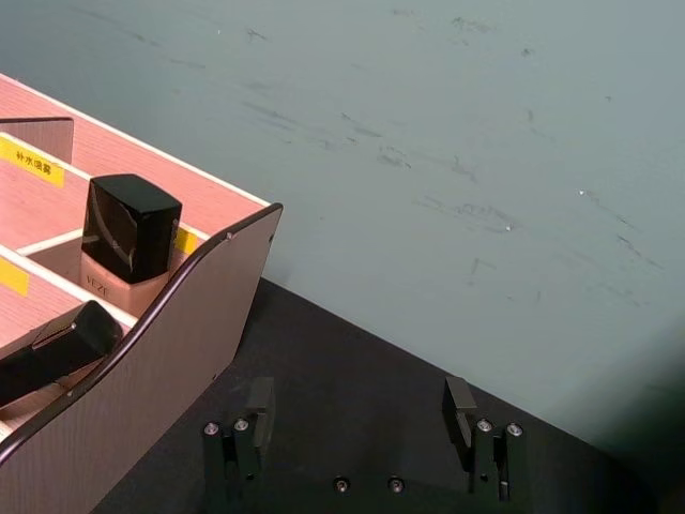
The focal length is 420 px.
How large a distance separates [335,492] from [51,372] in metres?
0.134

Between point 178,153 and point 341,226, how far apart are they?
0.634 ft

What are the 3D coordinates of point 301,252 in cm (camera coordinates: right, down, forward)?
(-4.0, -0.5, 44.2)

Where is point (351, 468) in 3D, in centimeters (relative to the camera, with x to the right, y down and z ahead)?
(0.8, 14.4, 28.6)

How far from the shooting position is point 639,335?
0.370m

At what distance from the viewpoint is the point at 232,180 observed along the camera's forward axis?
0.438 m

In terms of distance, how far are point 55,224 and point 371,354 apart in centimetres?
27.6

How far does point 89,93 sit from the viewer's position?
0.454 m

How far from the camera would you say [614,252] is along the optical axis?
353mm

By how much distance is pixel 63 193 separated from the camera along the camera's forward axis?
249 mm

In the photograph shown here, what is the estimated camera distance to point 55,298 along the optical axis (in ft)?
0.627

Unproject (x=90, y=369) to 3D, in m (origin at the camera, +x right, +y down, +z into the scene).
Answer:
(-0.104, 0.047, 0.175)

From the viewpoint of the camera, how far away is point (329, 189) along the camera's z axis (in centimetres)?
40.9

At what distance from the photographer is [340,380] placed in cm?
35.6

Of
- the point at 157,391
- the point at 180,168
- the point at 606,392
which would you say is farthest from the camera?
the point at 606,392

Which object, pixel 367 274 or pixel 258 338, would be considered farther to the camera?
pixel 367 274

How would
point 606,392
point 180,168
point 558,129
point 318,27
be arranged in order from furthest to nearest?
point 606,392 > point 318,27 > point 558,129 > point 180,168

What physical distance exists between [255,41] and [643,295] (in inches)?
16.10

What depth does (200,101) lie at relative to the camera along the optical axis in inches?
16.47

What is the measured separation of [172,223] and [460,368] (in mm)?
333

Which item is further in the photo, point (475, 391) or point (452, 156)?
point (475, 391)

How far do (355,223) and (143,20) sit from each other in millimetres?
286

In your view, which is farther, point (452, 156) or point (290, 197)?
point (290, 197)
